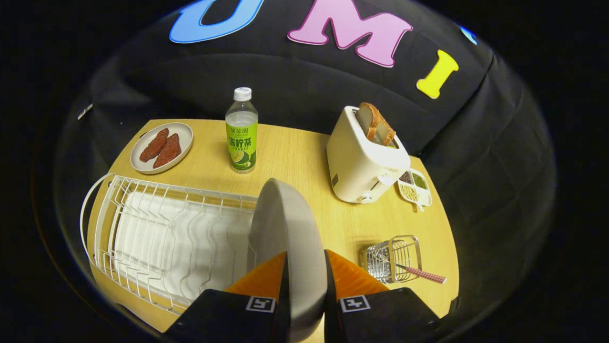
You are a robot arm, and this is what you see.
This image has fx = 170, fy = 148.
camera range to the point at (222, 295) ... 5.6 cm
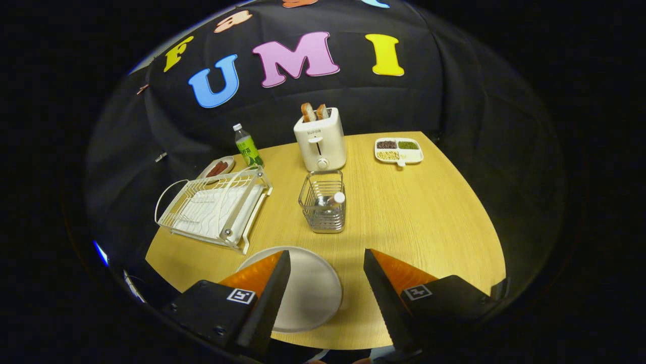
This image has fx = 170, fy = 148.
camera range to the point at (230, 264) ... 29.5 cm
